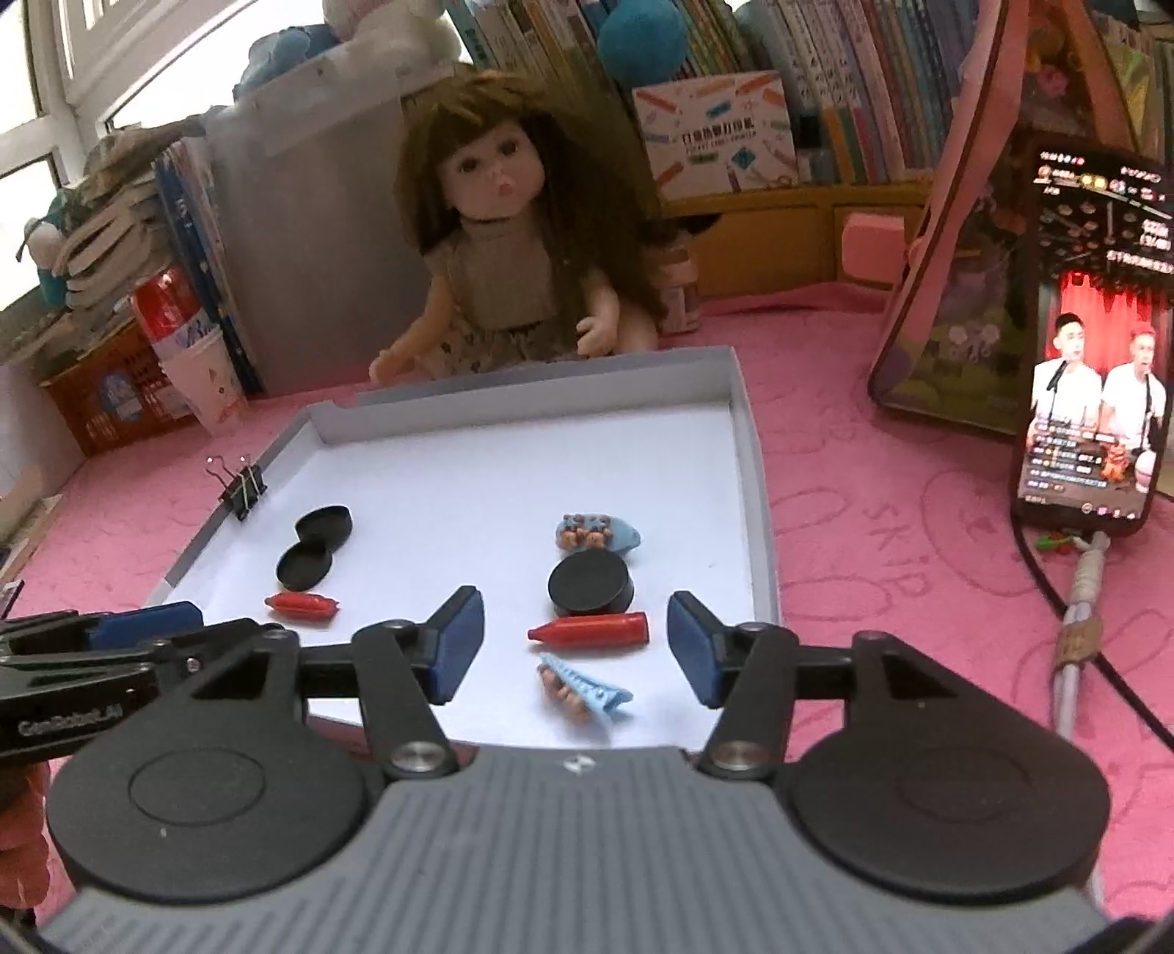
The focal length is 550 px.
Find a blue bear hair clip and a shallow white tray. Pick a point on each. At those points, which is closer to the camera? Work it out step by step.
Blue bear hair clip: pixel (580, 531), depth ≈ 23.8 cm
Shallow white tray: pixel (458, 481), depth ≈ 30.6 cm
Compare the depths: 23.8 < 30.6
Closer: blue bear hair clip
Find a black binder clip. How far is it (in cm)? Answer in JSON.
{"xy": [246, 488], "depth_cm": 30.3}
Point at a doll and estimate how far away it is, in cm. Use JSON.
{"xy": [532, 230], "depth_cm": 34.1}
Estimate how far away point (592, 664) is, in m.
0.197
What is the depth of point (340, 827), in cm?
4.2
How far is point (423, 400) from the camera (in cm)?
34.8
